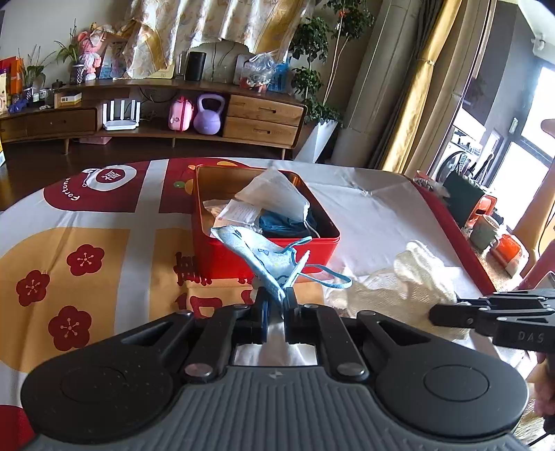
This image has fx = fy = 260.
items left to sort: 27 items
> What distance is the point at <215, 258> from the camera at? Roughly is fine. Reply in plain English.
Somewhere near 0.3 m.
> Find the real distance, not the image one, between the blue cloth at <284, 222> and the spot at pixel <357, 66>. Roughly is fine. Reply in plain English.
Straight line: 1.8 m.
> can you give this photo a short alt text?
a robot gripper reaches over a patterned tablecloth toward a red box with crumpled material in it.
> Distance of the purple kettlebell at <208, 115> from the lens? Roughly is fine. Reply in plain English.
Close to 1.4 m.
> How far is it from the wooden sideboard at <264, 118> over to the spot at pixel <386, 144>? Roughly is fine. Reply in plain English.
Just about 0.9 m.
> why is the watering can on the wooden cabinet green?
it's not green, the watering can is purple.
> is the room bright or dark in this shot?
fairly bright, with daylight
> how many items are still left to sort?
there are 27 items left to sort.
